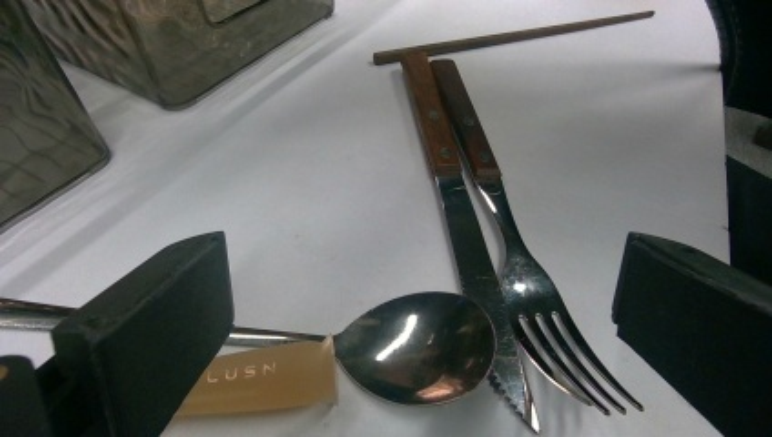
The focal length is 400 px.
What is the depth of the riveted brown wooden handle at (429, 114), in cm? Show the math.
True size ≈ 1.5 cm
Edge pixels: (415, 119), (443, 111)
Size in the image = √((443 - 415)² + (119 - 111)²) = 29 px
Distance = focal length × true size / size in the image = 400 × 1.5 / 29 = 20.7 cm
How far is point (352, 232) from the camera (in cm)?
16.5
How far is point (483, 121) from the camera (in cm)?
22.0
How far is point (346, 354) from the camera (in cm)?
12.9
